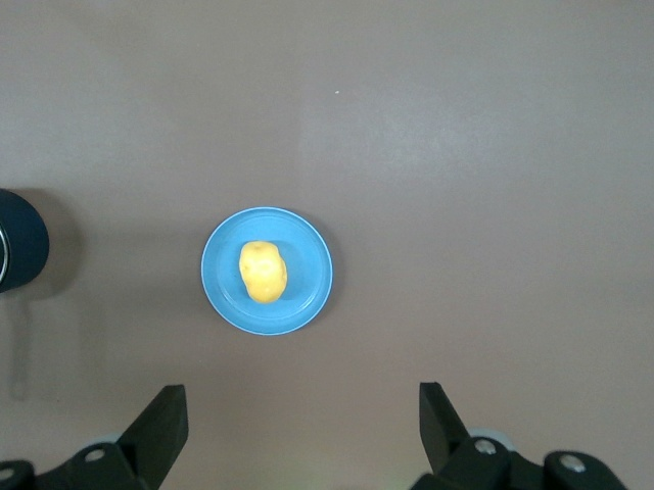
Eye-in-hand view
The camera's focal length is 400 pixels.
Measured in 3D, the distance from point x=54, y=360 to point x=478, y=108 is 0.789 m.
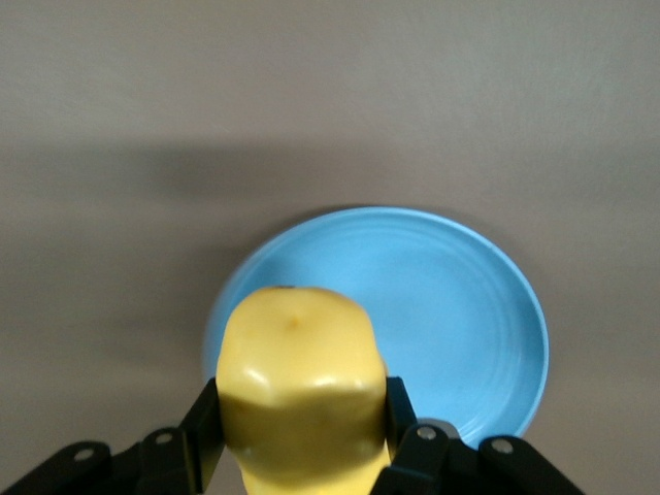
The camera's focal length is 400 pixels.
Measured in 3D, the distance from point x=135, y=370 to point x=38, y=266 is 0.088 m.
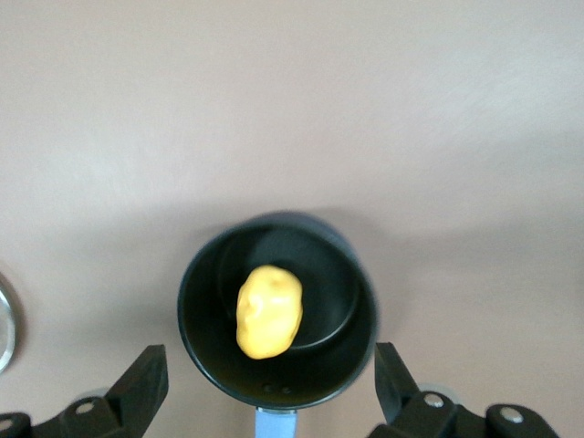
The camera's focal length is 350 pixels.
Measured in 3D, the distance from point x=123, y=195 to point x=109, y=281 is 0.102 m.
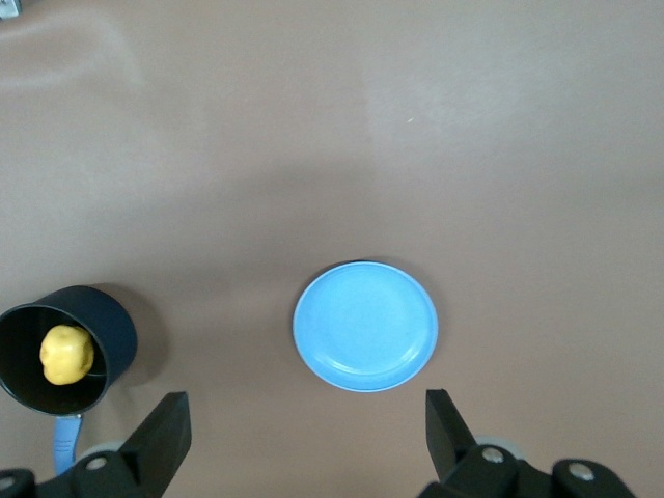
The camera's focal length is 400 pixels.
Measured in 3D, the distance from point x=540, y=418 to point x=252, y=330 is 0.456 m.
